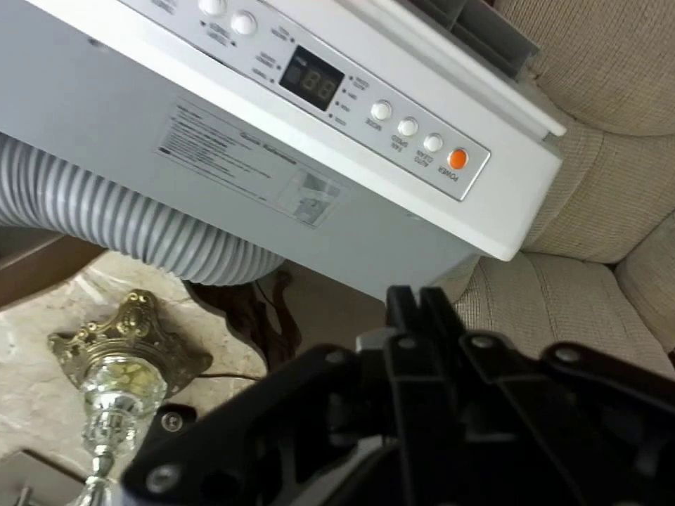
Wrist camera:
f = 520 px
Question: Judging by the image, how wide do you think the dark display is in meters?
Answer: 0.039 metres

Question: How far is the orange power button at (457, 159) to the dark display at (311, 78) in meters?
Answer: 0.135 metres

